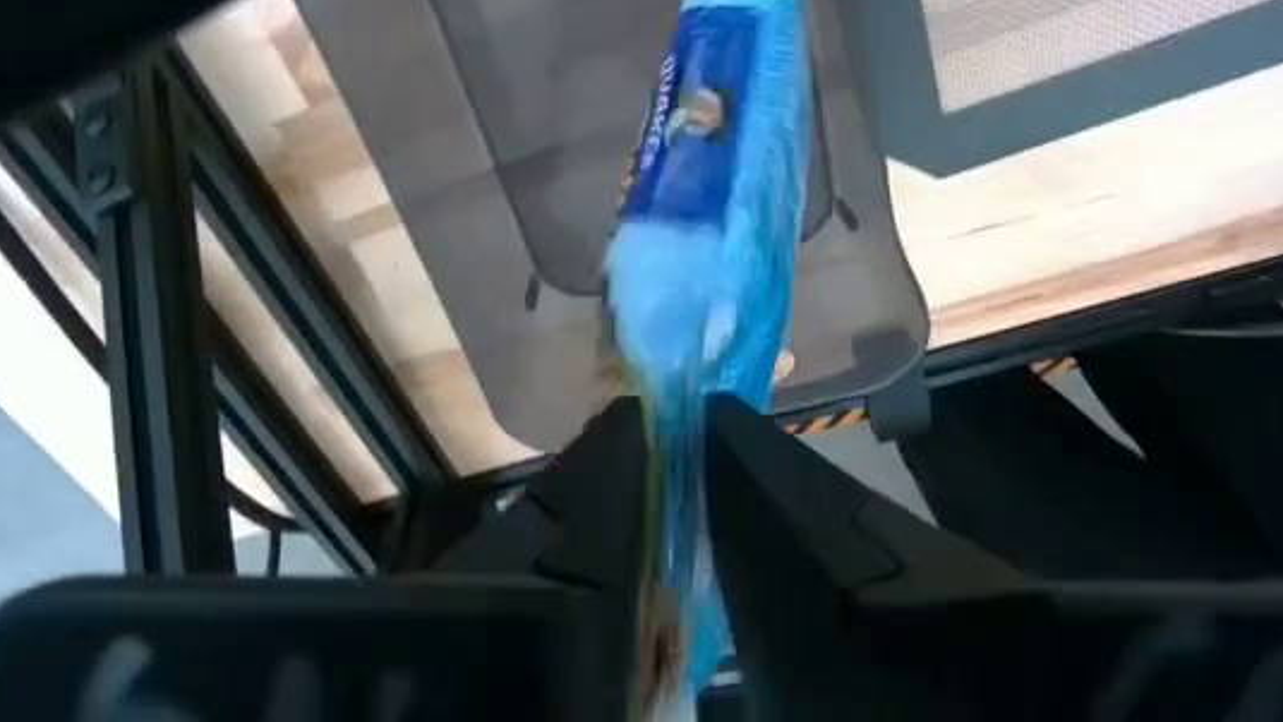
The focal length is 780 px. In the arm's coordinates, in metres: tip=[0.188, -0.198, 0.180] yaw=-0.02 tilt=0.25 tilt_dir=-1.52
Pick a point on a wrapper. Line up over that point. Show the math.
Wrapper: at (670, 399)
Going straight down, the gripper lands at: (679, 433)
Gap right in the picture ≈ -0.002 m
Gap up in the picture ≈ 0.014 m
Picture right, in the arm's axes = (cos(yaw), sin(yaw)) = (cos(-0.02), sin(-0.02)) = (1.000, -0.020)
Picture up, in the arm's axes = (-sin(yaw), cos(yaw)) = (0.020, 1.000)
Move = gap right × picture right + gap up × picture up = -0.002 × (1.000, -0.020) + 0.014 × (0.020, 1.000) = (-0.002, 0.014) m
Goal = tip + move = (0.188, -0.198) + (-0.002, 0.014) = (0.186, -0.184) m
Distance to move = √((-0.002)² + 0.014²) = 0.014 m
Already lined up (within 0.02 m)? 0.014 < 0.02, so yes
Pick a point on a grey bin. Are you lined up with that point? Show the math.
Grey bin: at (552, 147)
Going straight down, the gripper lands at: (679, 433)
Gap right in the picture ≈ -0.028 m
Gap up in the picture ≈ -0.041 m, after correcting for the viewing angle (in raw pixels, the point is above the landing spot)
Picture right, in the arm's axes = (cos(yaw), sin(yaw)) = (cos(-0.02), sin(-0.02)) = (1.000, -0.020)
Picture up, in the arm's axes = (-sin(yaw), cos(yaw)) = (0.020, 1.000)
Move = gap right × picture right + gap up × picture up = -0.028 × (1.000, -0.020) + (-0.041) × (0.020, 1.000) = (-0.029, -0.040) m
Goal = tip + move = (0.188, -0.198) + (-0.029, -0.040) = (0.159, -0.238) m
Distance to move = √((-0.029)² + (-0.040)²) = 0.049 m
Lined up (within 0.02 m)? 0.049 ≥ 0.02, so no
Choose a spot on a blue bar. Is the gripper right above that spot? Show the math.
Blue bar: at (711, 121)
Going straight down, the gripper lands at: (679, 433)
Gap right in the picture ≈ 0.005 m
Gap up in the picture ≈ 0.036 m
Picture right, in the arm's axes = (cos(yaw), sin(yaw)) = (cos(-0.02), sin(-0.02)) = (1.000, -0.020)
Picture up, in the arm's axes = (-sin(yaw), cos(yaw)) = (0.020, 1.000)
Move = gap right × picture right + gap up × picture up = 0.005 × (1.000, -0.020) + 0.036 × (0.020, 1.000) = (0.006, 0.036) m
Goal = tip + move = (0.188, -0.198) + (0.006, 0.036) = (0.194, -0.162) m
Distance to move = √(0.006² + 0.036²) = 0.036 m
Lined up (within 0.02 m)? 0.036 ≥ 0.02, so no
